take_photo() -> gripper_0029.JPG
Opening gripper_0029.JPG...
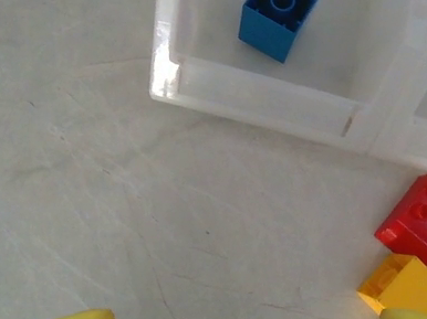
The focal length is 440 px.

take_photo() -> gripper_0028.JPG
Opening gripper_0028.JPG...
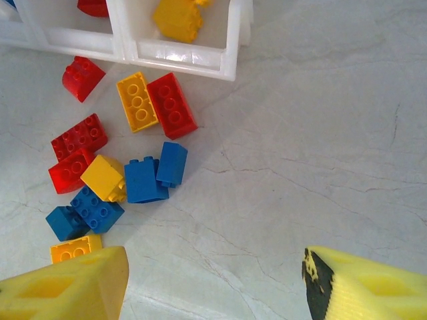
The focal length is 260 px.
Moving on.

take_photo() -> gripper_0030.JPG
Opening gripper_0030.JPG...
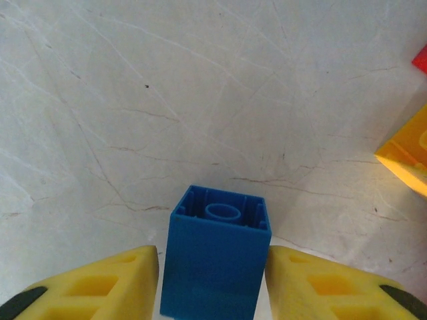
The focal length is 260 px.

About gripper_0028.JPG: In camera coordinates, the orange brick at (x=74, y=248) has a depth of 0.271m.
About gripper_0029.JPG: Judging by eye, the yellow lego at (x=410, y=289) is 0.215m from the camera.
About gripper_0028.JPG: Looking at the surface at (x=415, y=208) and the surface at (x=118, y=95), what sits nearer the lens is the surface at (x=415, y=208).
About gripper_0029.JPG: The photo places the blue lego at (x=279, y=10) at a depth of 0.226m.
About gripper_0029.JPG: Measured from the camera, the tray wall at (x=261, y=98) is 0.222m away.
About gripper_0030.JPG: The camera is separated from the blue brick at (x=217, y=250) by 0.081m.
